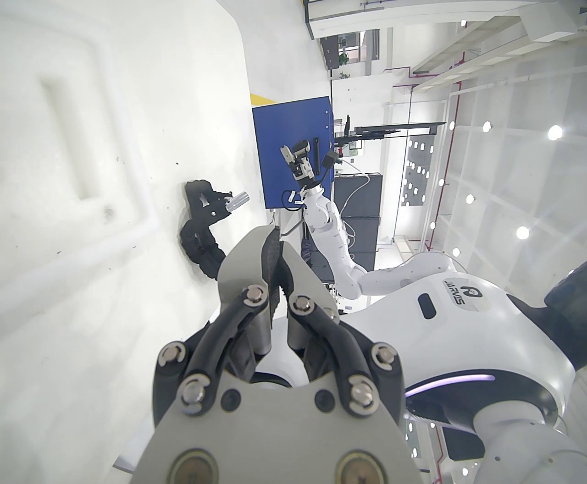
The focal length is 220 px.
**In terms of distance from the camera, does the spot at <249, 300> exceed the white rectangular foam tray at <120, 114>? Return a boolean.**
False

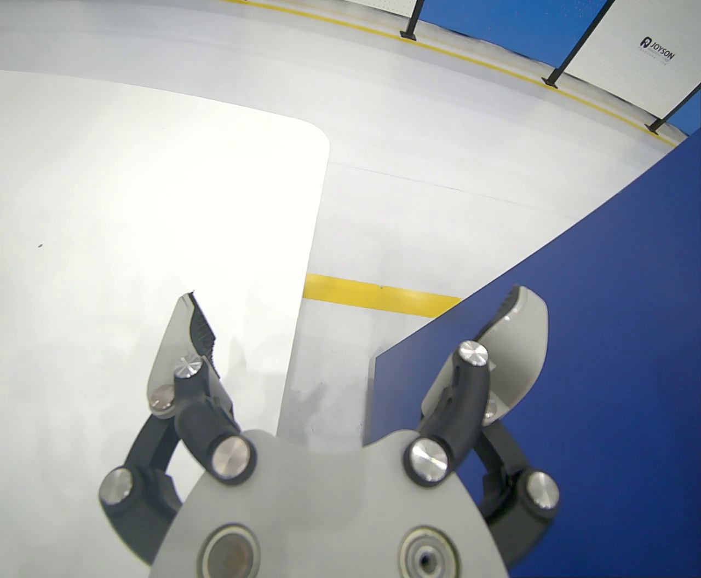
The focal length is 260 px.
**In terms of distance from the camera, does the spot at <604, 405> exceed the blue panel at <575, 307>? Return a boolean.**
False

